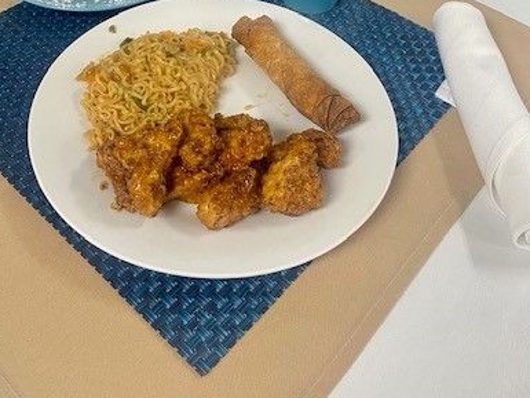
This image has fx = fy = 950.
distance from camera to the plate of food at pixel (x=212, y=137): 68.7 cm.
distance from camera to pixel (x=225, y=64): 78.0 cm.
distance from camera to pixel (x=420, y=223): 67.8 cm.
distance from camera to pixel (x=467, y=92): 72.8 cm.
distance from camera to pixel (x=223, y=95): 77.0 cm.
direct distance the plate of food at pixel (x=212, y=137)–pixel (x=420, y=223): 16.1 cm.
